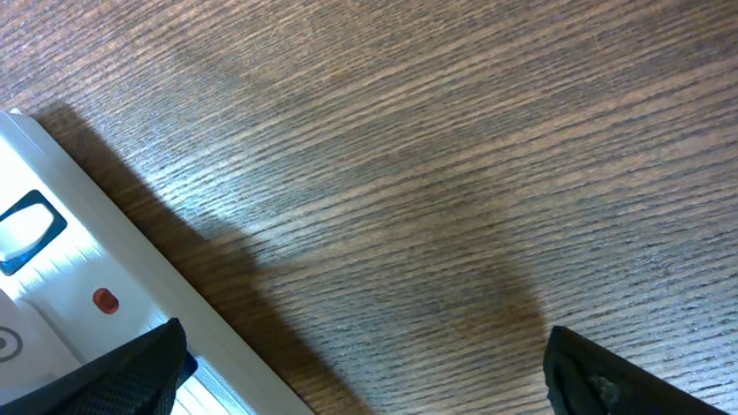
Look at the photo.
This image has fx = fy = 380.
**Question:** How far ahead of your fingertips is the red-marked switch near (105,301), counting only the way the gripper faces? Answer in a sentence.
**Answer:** The approach-axis offset between the TCP and the red-marked switch near (105,301) is 0.3 in.

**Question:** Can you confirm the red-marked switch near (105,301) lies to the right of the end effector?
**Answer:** no

